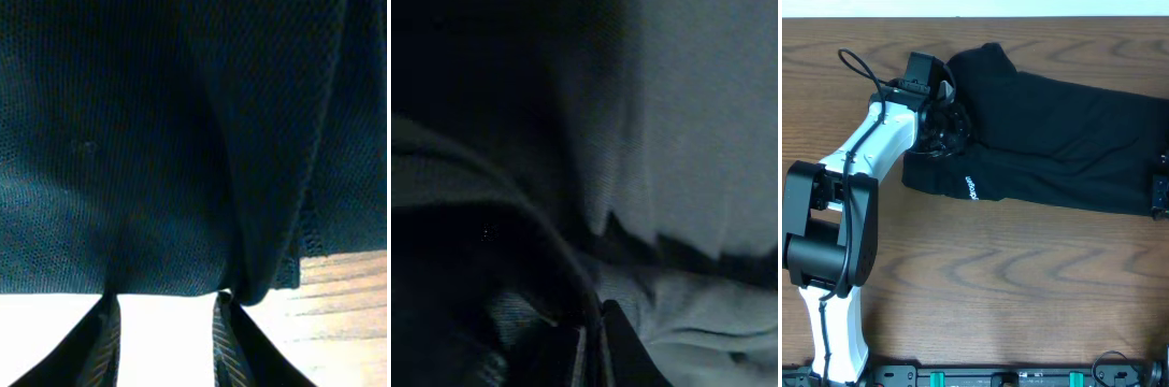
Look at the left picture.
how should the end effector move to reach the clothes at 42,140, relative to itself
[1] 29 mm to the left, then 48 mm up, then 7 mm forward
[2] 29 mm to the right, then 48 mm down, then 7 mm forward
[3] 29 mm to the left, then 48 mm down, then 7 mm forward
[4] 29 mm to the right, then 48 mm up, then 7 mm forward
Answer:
1
